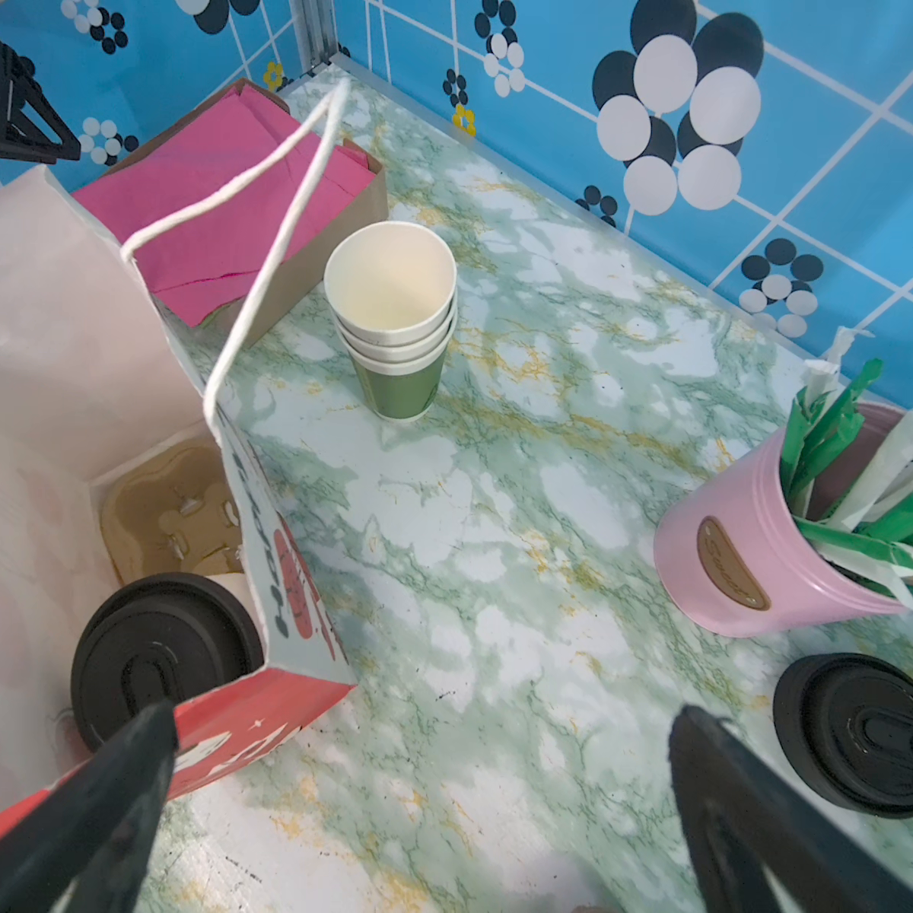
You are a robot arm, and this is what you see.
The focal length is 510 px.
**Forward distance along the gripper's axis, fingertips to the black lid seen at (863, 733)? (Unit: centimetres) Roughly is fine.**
About 15 centimetres.

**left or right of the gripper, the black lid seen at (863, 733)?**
Right, as far as I can tell.

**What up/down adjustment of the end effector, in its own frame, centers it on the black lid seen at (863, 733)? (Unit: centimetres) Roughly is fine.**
Move 21 centimetres down.

